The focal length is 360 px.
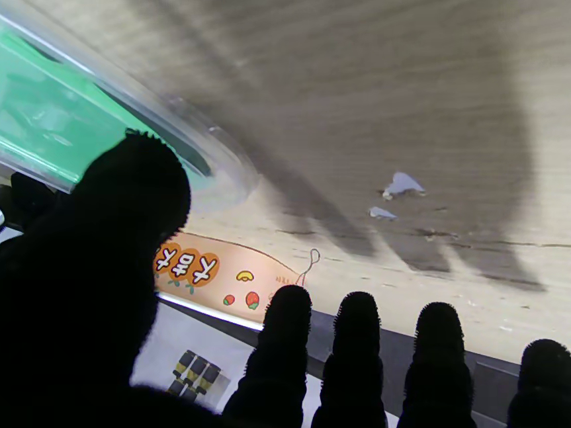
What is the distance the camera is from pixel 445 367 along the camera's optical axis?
120mm

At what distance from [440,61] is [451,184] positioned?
0.042 metres

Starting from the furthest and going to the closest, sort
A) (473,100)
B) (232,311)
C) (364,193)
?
(232,311) > (364,193) > (473,100)

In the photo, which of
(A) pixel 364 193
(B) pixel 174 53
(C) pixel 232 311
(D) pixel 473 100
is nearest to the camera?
(D) pixel 473 100

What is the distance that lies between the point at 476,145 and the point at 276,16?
0.051 meters

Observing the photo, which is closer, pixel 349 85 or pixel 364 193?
pixel 349 85

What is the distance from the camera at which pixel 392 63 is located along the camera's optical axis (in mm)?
69

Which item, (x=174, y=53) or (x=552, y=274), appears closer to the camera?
(x=174, y=53)

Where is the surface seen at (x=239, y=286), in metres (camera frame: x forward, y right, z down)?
(0.269, -0.033, 0.054)

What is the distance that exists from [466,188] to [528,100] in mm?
35

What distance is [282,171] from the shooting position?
129mm

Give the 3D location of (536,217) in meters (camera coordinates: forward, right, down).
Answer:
(0.096, 0.071, 0.001)

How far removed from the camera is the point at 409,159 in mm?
95

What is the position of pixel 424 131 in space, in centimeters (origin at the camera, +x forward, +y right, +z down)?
(8.3, 3.3, -1.9)

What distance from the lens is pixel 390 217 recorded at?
131mm

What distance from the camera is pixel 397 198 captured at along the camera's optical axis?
115 millimetres

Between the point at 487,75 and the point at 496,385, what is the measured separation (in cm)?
46.0

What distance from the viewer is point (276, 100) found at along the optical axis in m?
0.093

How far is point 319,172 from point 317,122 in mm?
27

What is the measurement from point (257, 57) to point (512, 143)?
59mm

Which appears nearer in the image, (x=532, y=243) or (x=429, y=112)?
(x=429, y=112)

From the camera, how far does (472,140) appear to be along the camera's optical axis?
79mm

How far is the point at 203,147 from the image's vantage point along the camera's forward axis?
0.409 feet
